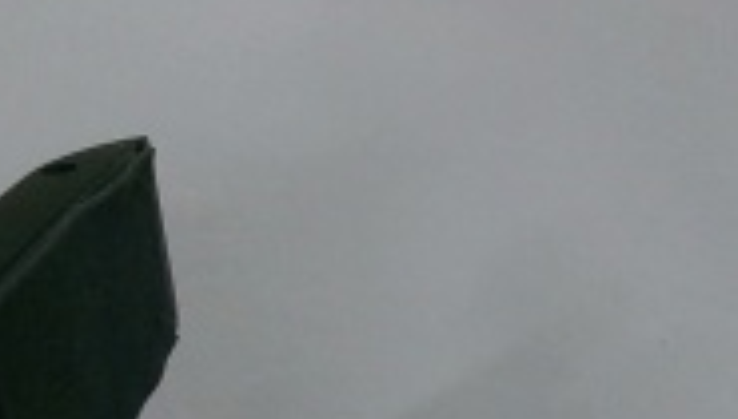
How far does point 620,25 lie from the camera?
0.228 m

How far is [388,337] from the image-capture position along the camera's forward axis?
16.2cm

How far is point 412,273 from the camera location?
0.172m

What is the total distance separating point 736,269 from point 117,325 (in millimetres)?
137

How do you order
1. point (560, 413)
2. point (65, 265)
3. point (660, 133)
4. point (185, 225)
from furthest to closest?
point (660, 133), point (185, 225), point (560, 413), point (65, 265)

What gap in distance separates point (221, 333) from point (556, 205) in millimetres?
76

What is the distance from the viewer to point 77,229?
85 millimetres

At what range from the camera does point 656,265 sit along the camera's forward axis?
0.585 ft

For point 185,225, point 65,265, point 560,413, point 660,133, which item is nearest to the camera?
point 65,265

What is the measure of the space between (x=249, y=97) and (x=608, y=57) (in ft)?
0.298

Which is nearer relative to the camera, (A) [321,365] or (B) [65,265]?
(B) [65,265]

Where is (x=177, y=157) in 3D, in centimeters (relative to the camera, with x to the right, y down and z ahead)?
(-3.9, -1.0, 18.7)

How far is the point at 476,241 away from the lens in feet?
0.586

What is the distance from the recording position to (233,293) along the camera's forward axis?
6.53 inches

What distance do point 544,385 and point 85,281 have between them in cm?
9.7

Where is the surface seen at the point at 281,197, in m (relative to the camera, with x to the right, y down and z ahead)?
(-0.018, -0.002, 0.182)

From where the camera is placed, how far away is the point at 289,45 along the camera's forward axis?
211 mm

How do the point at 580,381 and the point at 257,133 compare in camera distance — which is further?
the point at 257,133

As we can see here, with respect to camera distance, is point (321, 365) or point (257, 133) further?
point (257, 133)

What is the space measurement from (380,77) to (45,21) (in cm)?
7.8

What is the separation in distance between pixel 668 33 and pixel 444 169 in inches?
3.23

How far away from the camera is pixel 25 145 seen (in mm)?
185

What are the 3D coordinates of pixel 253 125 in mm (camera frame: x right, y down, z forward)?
(-25, -18, 194)
